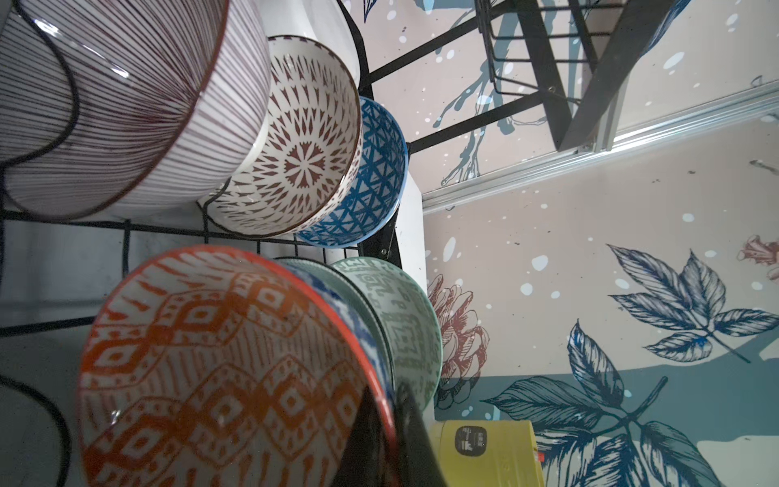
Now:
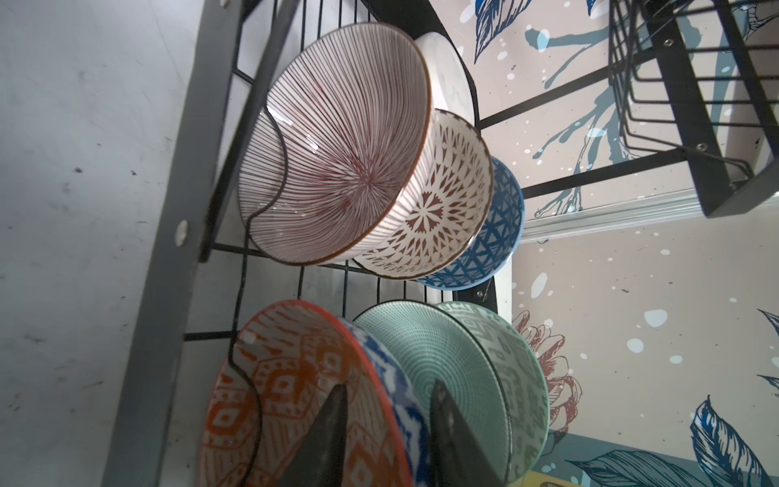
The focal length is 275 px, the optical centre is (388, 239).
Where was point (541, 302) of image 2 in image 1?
[452, 264]
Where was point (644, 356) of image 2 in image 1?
[533, 297]
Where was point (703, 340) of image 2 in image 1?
[572, 275]
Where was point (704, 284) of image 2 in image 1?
[571, 229]
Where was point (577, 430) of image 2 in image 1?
[488, 372]
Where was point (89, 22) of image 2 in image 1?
out of view
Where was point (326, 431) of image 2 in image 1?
on the gripper
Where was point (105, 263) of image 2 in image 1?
out of view
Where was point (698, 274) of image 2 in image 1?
[567, 222]
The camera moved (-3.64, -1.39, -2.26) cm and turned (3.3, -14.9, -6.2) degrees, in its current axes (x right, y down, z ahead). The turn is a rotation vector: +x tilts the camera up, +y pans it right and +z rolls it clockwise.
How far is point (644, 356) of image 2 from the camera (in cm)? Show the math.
In image 1: (533, 297)
Lens distortion: small
Without the rotation = (533, 297) rotated by (-3.3, 14.9, 6.2) degrees = (635, 351)
Shift in x = 635 − 644 = -9 px, too small to triangulate
Depth by eye ≈ 48.0 cm
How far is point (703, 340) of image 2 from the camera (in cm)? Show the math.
In image 1: (572, 275)
Lens distortion: small
Without the rotation = (572, 275) rotated by (-3.3, 14.9, 6.2) degrees = (697, 333)
Shift in y = 333 − 340 = -7 px, too small to triangulate
Depth by eye ≈ 44.7 cm
